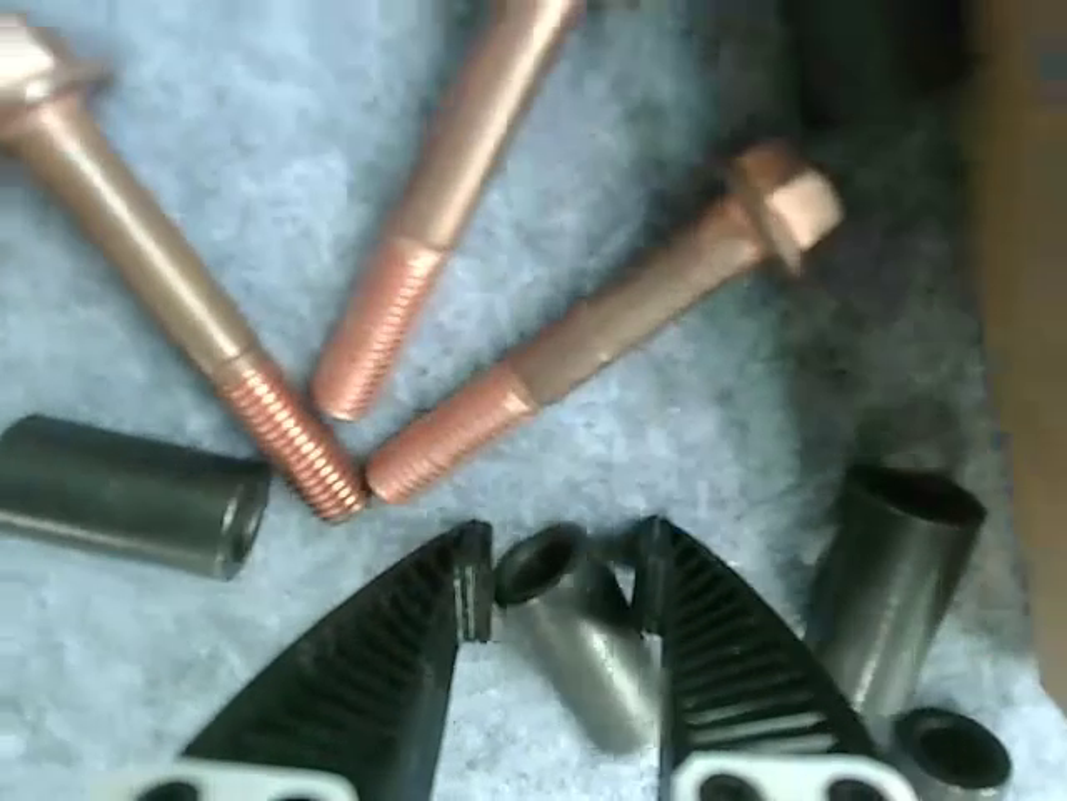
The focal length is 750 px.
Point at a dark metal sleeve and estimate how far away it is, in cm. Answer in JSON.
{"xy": [90, 488], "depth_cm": 10.4}
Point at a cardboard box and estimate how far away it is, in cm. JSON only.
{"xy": [1021, 115], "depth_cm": 8.0}
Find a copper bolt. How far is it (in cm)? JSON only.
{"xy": [45, 124], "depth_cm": 8.7}
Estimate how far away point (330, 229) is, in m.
0.104
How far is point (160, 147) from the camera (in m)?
0.100
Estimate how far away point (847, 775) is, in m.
0.073
